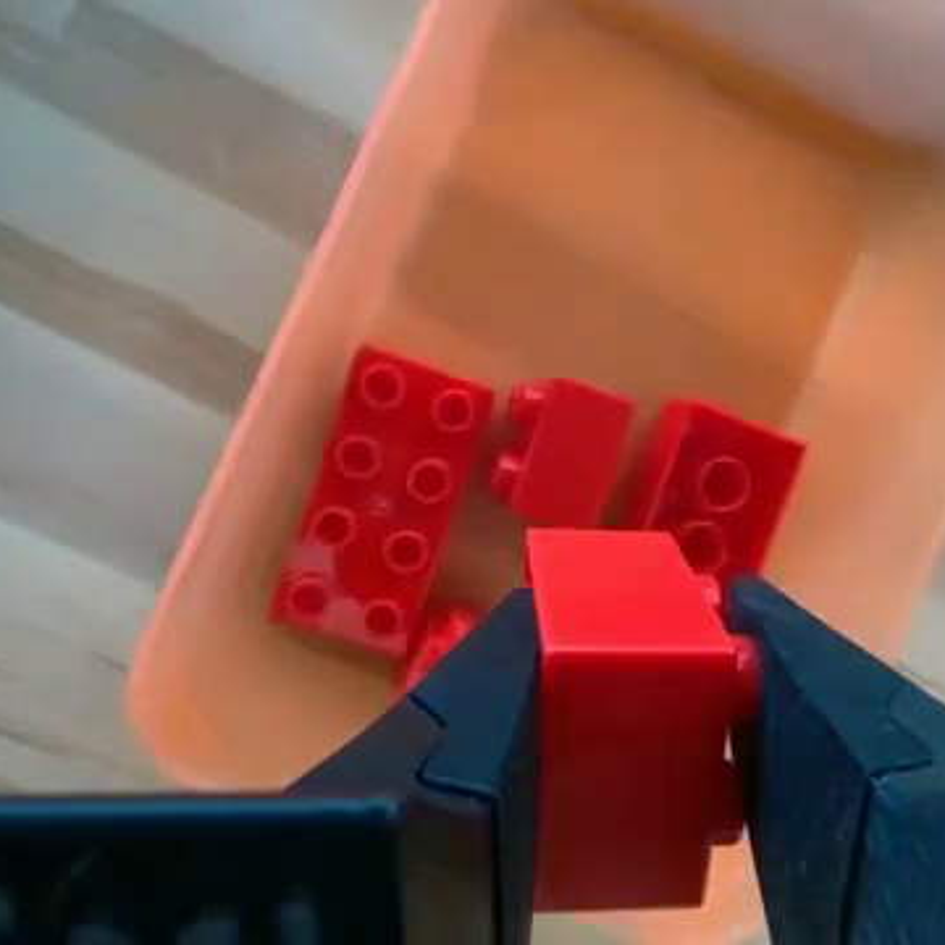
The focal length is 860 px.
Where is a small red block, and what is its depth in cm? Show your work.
Location: (717, 468)
Endpoints: (639, 464), (778, 520)
Apparent size = √((778 - 639)² + (520 - 464)²) = 150 px
Physical size ≈ 3.5 cm
Depth = focal length × physical size / apparent size = 860 × 3.5 / 150 = 20.1 cm
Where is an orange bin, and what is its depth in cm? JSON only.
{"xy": [733, 206], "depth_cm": 21.8}
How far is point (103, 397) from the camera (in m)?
0.196
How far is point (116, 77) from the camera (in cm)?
19.1
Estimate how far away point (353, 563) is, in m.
0.186
